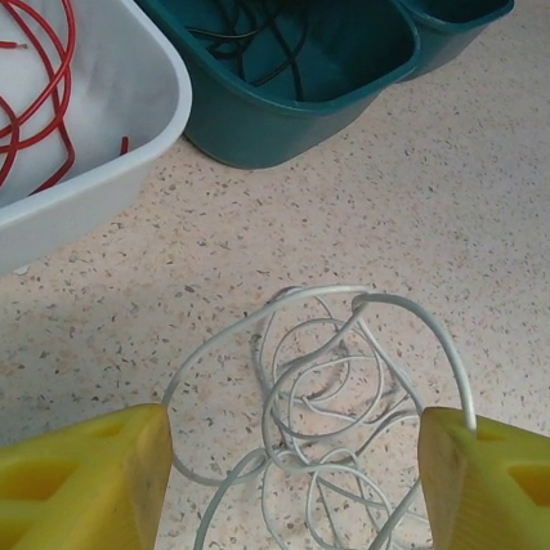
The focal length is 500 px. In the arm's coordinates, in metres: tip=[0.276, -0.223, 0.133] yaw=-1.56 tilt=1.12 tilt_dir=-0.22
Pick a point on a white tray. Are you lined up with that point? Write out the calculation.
White tray: at (130, 83)
Going straight down, the gripper lands at: (160, 507)
Gap right in the picture: about -0.048 m
Gap up in the picture: about 0.173 m
Picture right, in the arm's axes = (cos(yaw), sin(yaw)) = (cos(-1.56), sin(-1.56)) = (0.011, -1.000)
Picture up, in the arm's axes = (-sin(yaw), cos(yaw)) = (1.000, 0.011)
Move = gap right * picture right + gap up * picture up = -0.048 * (0.011, -1.000) + 0.173 * (1.000, 0.011) = (0.172, 0.050) m
Target = tip + move = (0.276, -0.223) + (0.172, 0.050) = (0.448, -0.173) m
Length of the move = sqrt(0.172^2 + 0.050^2) = 0.179 m
Lined up (within 0.02 m)? 0.179 >= 0.02, so no
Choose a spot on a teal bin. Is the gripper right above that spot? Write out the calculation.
Teal bin: at (354, 37)
Going straight down, the gripper lands at: (160, 507)
Gap right in the picture: about 0.080 m
Gap up in the picture: about 0.283 m
Picture right, in the arm's axes = (cos(yaw), sin(yaw)) = (cos(-1.56), sin(-1.56)) = (0.011, -1.000)
Picture up, in the arm's axes = (-sin(yaw), cos(yaw)) = (1.000, 0.011)
Move = gap right * picture right + gap up * picture up = 0.080 * (0.011, -1.000) + 0.283 * (1.000, 0.011) = (0.284, -0.077) m
Target = tip + move = (0.276, -0.223) + (0.284, -0.077) = (0.560, -0.300) m
Length of the move = sqrt(0.284^2 + (-0.077)^2) = 0.294 m
Lined up (within 0.02 m)? 0.294 >= 0.02, so no
